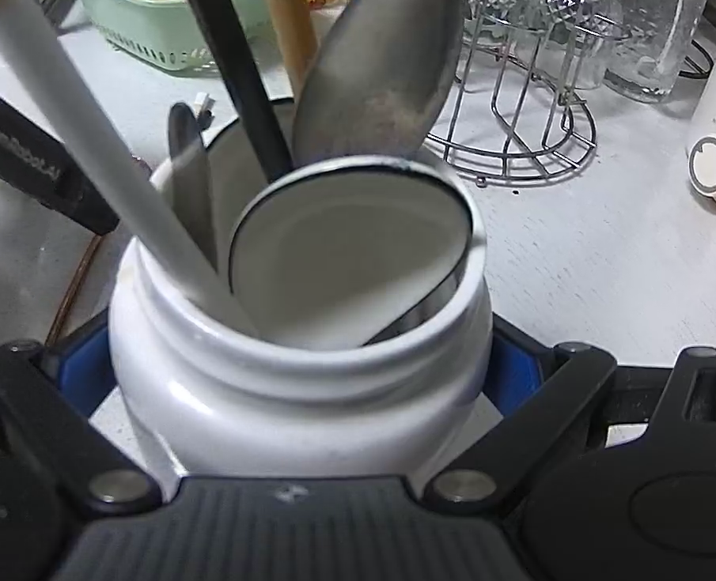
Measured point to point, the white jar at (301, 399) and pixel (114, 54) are 36.7 centimetres apart.
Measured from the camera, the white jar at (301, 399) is 8.9 centimetres away.
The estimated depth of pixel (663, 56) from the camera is 36.1 centimetres.
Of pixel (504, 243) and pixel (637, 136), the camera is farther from pixel (637, 136).
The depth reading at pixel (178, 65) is 34.4 centimetres.
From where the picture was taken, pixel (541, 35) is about 35.2 centimetres away.
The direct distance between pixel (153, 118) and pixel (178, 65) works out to 4.8 centimetres.
